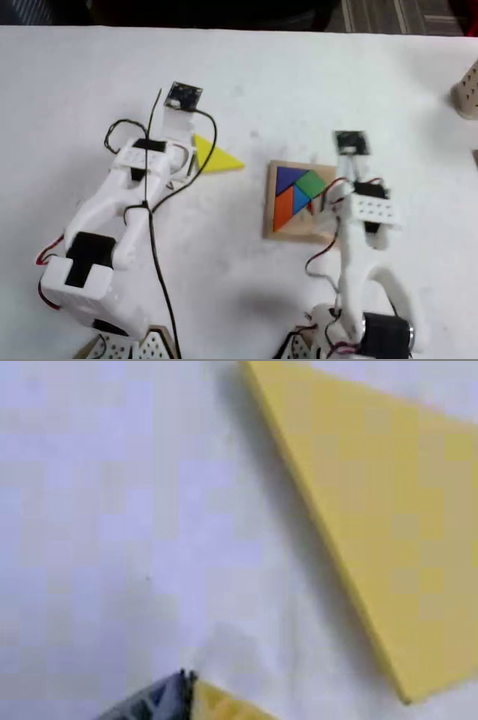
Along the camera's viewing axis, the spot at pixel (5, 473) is 141 mm out.
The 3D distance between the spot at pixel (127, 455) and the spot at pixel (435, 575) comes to 60 mm.
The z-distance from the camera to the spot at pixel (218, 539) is 139 mm.
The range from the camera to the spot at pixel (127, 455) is 140 mm.
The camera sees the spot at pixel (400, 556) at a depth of 129 mm.
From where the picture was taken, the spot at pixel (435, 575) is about 128 mm away.
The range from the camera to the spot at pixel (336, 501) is 129 mm.
